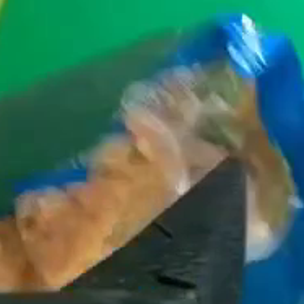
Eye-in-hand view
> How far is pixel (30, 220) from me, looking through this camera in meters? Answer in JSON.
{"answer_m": 0.171}
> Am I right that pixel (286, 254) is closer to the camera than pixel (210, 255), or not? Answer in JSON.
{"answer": false}
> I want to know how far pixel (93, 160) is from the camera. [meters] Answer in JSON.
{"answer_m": 0.174}
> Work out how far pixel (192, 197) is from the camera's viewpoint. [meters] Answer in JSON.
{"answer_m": 0.087}
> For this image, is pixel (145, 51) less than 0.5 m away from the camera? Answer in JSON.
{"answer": true}
